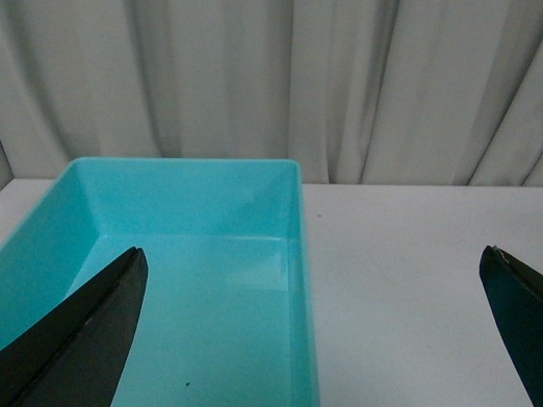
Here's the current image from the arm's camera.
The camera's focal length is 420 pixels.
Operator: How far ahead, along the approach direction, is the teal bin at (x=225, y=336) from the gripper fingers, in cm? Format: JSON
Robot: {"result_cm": 16.6}
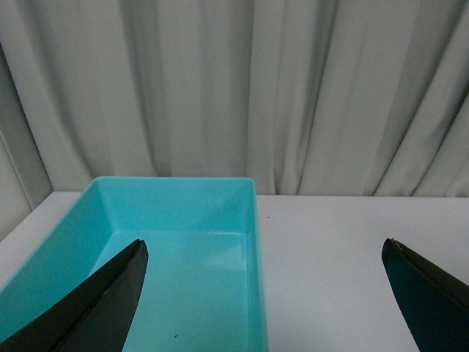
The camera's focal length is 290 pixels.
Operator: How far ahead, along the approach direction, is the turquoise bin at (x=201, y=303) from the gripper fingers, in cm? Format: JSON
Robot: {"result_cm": 16.3}
